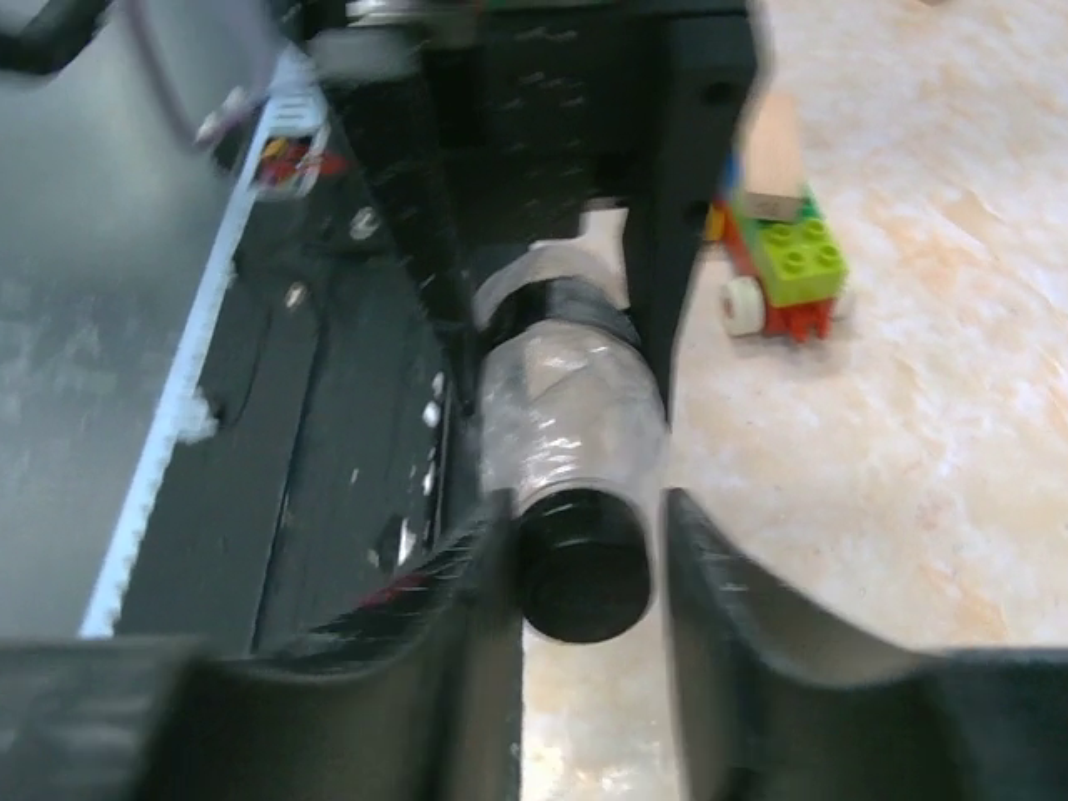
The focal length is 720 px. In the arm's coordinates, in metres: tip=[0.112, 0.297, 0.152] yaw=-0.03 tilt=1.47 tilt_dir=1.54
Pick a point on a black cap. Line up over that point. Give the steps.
Black cap: at (584, 566)
Going straight down, the gripper lands at: (593, 505)
Gap right in the picture ≈ -0.002 m
Gap up in the picture ≈ -0.014 m
Picture right, in the arm's axes = (cos(yaw), sin(yaw)) = (cos(-0.03), sin(-0.03)) = (1.000, -0.030)
Picture up, in the arm's axes = (-sin(yaw), cos(yaw)) = (0.030, 1.000)
Move = gap right * picture right + gap up * picture up = -0.002 * (1.000, -0.030) + (-0.014) * (0.030, 1.000) = (-0.002, -0.014) m
New position = tip + move = (0.112, 0.297) + (-0.002, -0.014) = (0.110, 0.283) m
Distance to move = sqrt((-0.002)^2 + (-0.014)^2) = 0.014 m
Lined up already (within 0.02 m)? 0.014 < 0.02, so yes
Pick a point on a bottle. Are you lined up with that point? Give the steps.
Bottle: at (569, 399)
Going straight down, the gripper lands at: (593, 505)
Gap right in the picture ≈ -0.006 m
Gap up in the picture ≈ 0.031 m
Picture right, in the arm's axes = (cos(yaw), sin(yaw)) = (cos(-0.03), sin(-0.03)) = (1.000, -0.030)
Picture up, in the arm's axes = (-sin(yaw), cos(yaw)) = (0.030, 1.000)
Move = gap right * picture right + gap up * picture up = -0.006 * (1.000, -0.030) + 0.031 * (0.030, 1.000) = (-0.005, 0.031) m
New position = tip + move = (0.112, 0.297) + (-0.005, 0.031) = (0.107, 0.328) m
Distance to move = sqrt((-0.005)^2 + 0.031^2) = 0.031 m
Lined up (within 0.02 m)? 0.031 >= 0.02, so no
